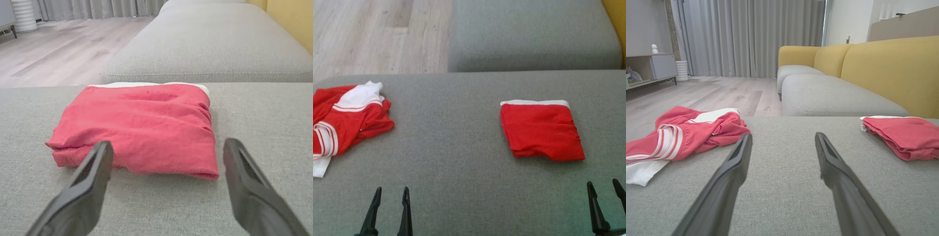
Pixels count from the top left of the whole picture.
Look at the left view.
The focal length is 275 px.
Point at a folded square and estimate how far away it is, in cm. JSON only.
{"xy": [166, 149], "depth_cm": 23.4}
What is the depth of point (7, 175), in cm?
27.5
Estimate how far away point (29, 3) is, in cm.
305.9
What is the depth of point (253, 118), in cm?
33.9
